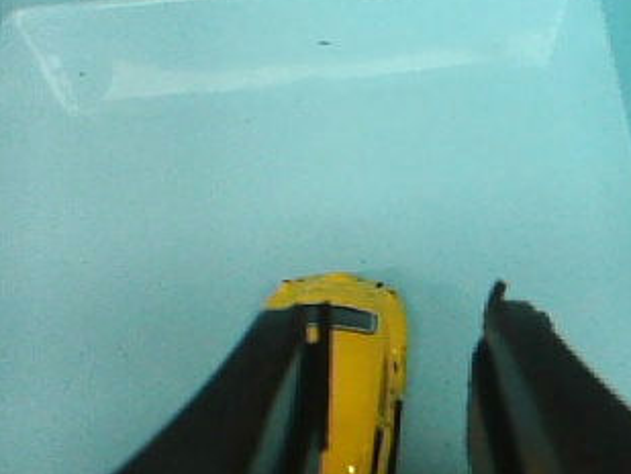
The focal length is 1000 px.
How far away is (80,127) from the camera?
356 mm

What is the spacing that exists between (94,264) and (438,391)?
0.391ft

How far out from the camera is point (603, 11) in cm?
35.8

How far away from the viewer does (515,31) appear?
358 mm

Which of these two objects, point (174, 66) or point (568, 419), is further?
point (174, 66)

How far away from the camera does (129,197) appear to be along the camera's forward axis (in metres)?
0.346

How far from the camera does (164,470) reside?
83 millimetres

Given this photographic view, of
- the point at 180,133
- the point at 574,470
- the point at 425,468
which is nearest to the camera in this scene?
the point at 574,470

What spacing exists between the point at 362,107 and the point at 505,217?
6.4cm

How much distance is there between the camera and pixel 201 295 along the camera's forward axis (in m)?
0.333

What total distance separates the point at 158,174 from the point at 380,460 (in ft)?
0.418

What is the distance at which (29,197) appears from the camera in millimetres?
349

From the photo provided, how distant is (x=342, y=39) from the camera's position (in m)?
0.361

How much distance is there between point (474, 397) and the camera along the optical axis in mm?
119

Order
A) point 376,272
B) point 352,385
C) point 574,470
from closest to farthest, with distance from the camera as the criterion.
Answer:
1. point 574,470
2. point 352,385
3. point 376,272

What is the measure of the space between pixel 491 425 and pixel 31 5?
0.307 metres

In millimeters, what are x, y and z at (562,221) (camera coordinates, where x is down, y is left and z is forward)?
(-5, -83, 333)

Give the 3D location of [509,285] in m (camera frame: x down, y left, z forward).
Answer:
(0.016, -0.063, 0.327)

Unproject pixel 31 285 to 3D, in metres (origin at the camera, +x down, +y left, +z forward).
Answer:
(0.015, 0.092, 0.338)

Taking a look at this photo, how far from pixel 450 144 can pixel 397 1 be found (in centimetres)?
6.1

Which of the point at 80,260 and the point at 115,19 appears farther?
the point at 115,19

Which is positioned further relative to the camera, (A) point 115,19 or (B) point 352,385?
(A) point 115,19

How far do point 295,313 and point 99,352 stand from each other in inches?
8.77
